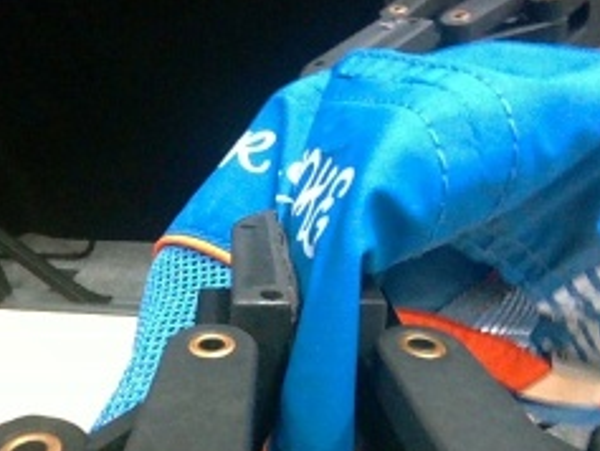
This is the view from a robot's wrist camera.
[request] Which one is more in the foreground, pixel (163, 102) or pixel (431, 77)?
A) pixel (163, 102)
B) pixel (431, 77)
[reply] B
[request] does pixel (274, 138) exceed 60 millimeters in distance from the camera
A) No
B) Yes
[reply] B
[request] How far are pixel (596, 391) and pixel (570, 247) from each other?
A) 28 millimeters
B) 15 millimeters
C) 94 millimeters
D) 51 millimeters
[reply] A
[request] Can you estimate how far pixel (163, 102) is from pixel (431, 77)?
A) 495 millimeters
B) 301 millimeters
C) 813 millimeters
D) 1336 millimeters
[reply] D
[request] Estimate the camera's range to pixel (596, 391).
A) 106 millimeters
B) 347 millimeters
C) 234 millimeters
D) 157 millimeters
[reply] A
[request] Pixel (241, 29) is it farther from camera than pixel (570, 247)?
A) No
B) Yes
[reply] B
[request] distance camera pixel (173, 105)
A) 1948 millimeters
B) 1361 millimeters
[reply] B
